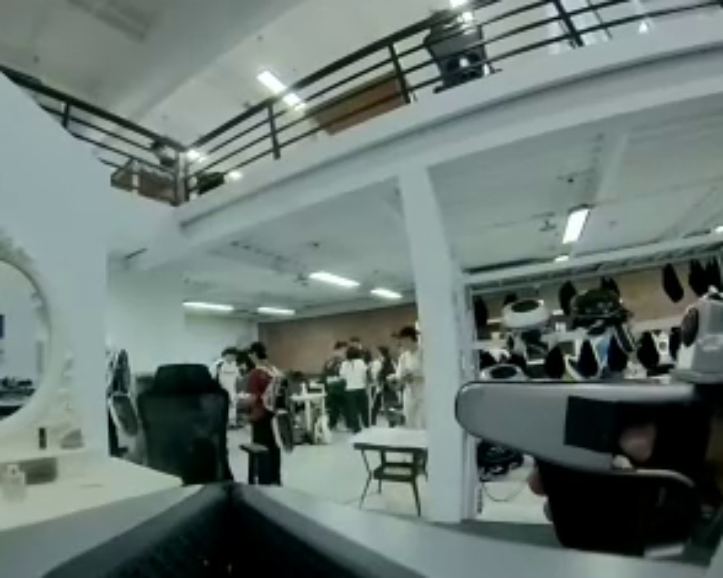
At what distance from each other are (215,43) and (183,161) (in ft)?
7.05

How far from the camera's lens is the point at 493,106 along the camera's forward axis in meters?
2.95

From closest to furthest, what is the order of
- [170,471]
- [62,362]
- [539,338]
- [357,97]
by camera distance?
[62,362] → [170,471] → [539,338] → [357,97]

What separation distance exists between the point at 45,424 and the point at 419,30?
449.7 cm

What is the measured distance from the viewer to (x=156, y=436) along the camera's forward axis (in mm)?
1846

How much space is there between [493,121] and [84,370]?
10.673ft

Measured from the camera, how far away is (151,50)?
15.457 feet

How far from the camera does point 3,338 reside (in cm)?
94.1

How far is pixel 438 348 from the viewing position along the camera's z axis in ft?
9.26

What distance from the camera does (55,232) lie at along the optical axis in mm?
1190

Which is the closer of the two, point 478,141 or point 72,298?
point 72,298

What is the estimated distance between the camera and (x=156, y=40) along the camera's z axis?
459.8 cm

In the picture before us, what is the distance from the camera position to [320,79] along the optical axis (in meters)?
4.06

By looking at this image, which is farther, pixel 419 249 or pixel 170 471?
pixel 419 249

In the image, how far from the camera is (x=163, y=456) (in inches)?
71.86

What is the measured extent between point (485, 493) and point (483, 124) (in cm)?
280.8

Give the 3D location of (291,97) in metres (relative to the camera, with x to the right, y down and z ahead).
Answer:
(-0.730, -2.317, 4.188)

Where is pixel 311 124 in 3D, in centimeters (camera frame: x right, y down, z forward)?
(-47.2, -178.7, 387.2)

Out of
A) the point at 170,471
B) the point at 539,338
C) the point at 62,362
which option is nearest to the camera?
the point at 62,362

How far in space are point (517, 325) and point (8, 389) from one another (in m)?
3.01

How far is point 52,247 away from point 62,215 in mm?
167

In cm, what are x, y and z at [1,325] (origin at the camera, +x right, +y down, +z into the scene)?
(-129.8, 13.3, 93.9)

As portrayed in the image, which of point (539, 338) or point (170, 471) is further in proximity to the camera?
point (539, 338)
